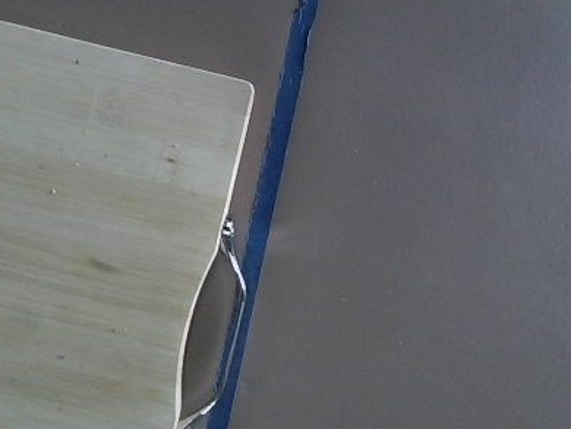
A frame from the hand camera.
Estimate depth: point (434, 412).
13.3 inches
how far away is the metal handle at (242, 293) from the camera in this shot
13.0 inches
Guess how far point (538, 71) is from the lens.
12.7 inches
